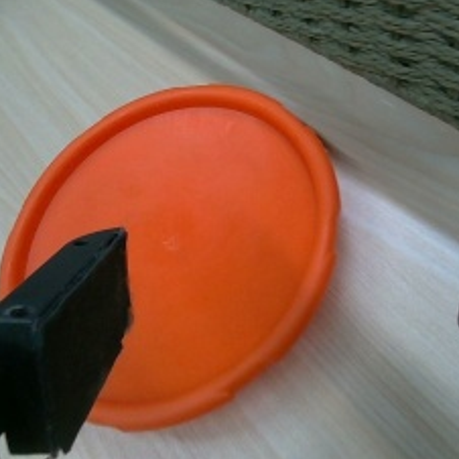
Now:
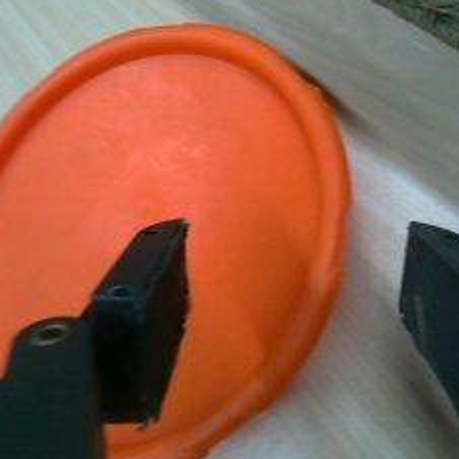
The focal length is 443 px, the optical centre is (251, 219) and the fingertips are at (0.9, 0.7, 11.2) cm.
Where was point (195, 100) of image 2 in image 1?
[216, 142]
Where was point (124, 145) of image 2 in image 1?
[156, 178]
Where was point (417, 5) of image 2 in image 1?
[383, 73]
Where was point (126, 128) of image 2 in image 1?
[158, 165]
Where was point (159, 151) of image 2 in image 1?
[185, 182]
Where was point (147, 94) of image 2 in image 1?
[176, 138]
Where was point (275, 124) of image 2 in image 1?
[281, 157]
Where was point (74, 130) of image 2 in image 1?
[114, 166]
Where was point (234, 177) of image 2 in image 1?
[247, 200]
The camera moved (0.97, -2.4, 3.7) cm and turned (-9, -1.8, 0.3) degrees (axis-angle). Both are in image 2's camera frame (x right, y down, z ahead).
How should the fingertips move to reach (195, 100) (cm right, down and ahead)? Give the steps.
In image 1: (216, 142)
Lens distortion: small
Corrected for the turn = (216, 142) rotated by (9, 1.8, -0.3) degrees = (228, 68)
Parallax in x = 228 - 195 = 33 px
Pixels from centre = 228 - 251 = -23 px
Depth = (focal length · move right - pixels from centre · move ahead) / parallax = (443 · 0.97 - (-23) · 3.7) / 33 = (429.71 - (-85.1)) / 33 = 514.81 / 33 = 15.6 cm
Right of the camera = (x - centre x) · depth / focal length = (195 - 251) · 15.6 / 443 = -2.0 cm
Down from the camera = (y - centre y) · depth / focal length = (100 - 219) · 15.6 / 443 = -4.2 cm
From the fingertips = (right, down, depth) - fingertips = (-2.0, -4.2, 15.6) - (0.9, 0.7, 11.2) = (-2.9, -4.9, 4.4) cm
Is that point where the fingertips would close? no
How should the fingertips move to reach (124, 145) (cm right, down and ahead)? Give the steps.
In image 1: (156, 178)
Lens distortion: small
Corrected for the turn = (156, 178) rotated by (9, 1.8, -0.3) degrees = (168, 107)
Parallax in x = 168 - 124 = 44 px
Pixels from centre = 168 - 251 = -83 px
Depth = (focal length · move right - pixels from centre · move ahead) / parallax = (443 · 0.97 - (-83) · 3.7) / 44 = (429.71 - (-307.1)) / 44 = 736.81 / 44 = 16.7 cm
Right of the camera = (x - centre x) · depth / focal length = (124 - 251) · 16.7 / 443 = -4.8 cm
Down from the camera = (y - centre y) · depth / focal length = (145 - 219) · 16.7 / 443 = -2.8 cm
From the fingertips = (right, down, depth) - fingertips = (-4.8, -2.8, 16.7) - (0.9, 0.7, 11.2) = (-5.7, -3.5, 5.5) cm
Is that point where the fingertips would close? no
